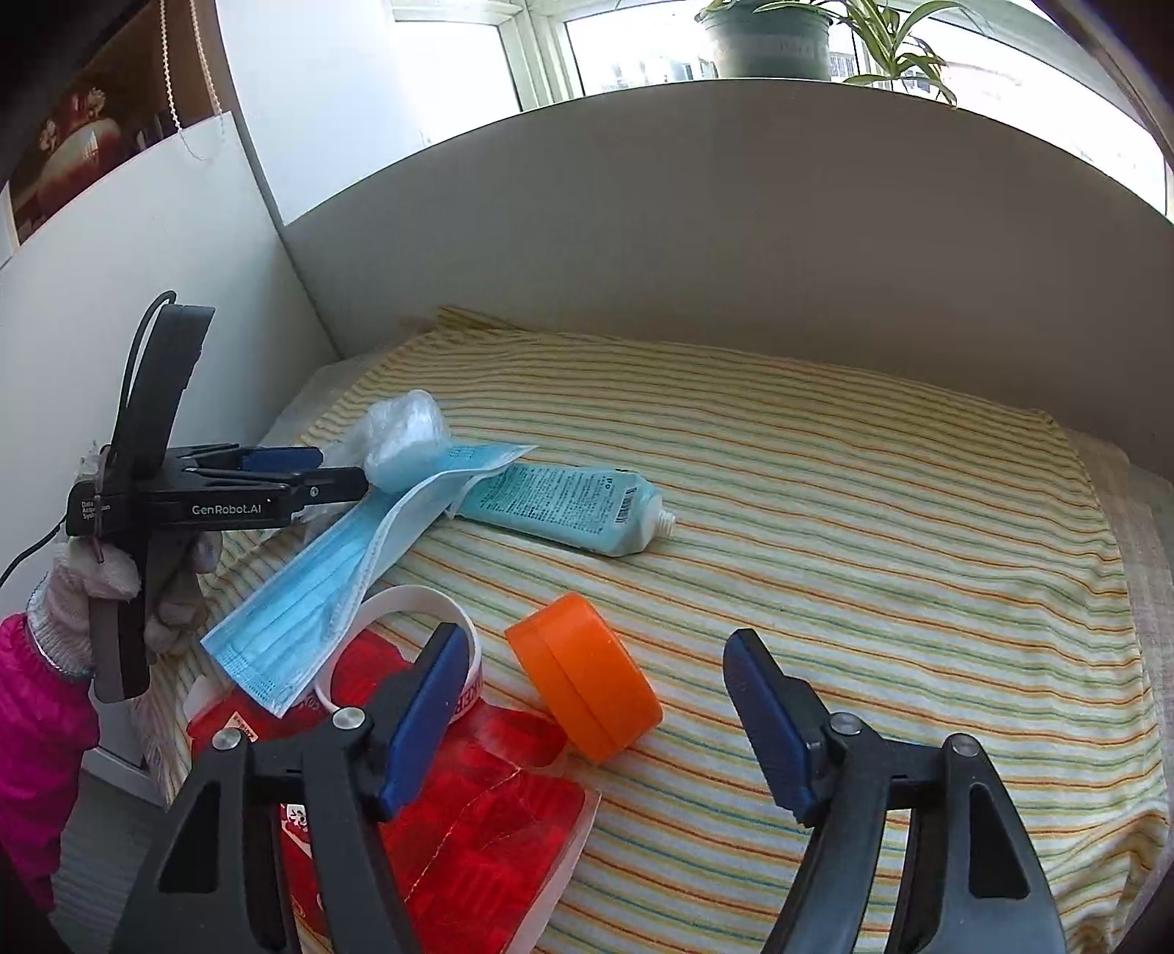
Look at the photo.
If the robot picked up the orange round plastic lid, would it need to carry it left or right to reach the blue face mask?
left
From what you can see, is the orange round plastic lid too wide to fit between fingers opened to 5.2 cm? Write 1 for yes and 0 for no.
0
